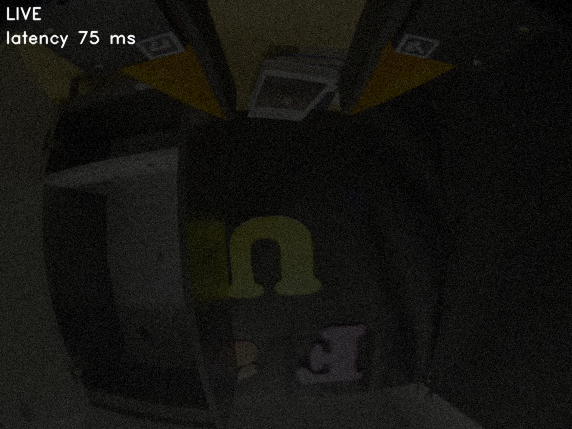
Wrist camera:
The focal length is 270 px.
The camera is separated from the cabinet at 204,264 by 47.4 centimetres.
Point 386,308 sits 93.1 centimetres from the camera.
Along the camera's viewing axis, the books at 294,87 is 56.4 centimetres out.
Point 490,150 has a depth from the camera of 64.1 centimetres.
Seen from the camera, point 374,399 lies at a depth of 199.6 centimetres.
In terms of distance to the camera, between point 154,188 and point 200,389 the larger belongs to point 154,188.
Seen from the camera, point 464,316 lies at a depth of 77.8 centimetres.
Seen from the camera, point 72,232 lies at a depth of 51.5 centimetres.
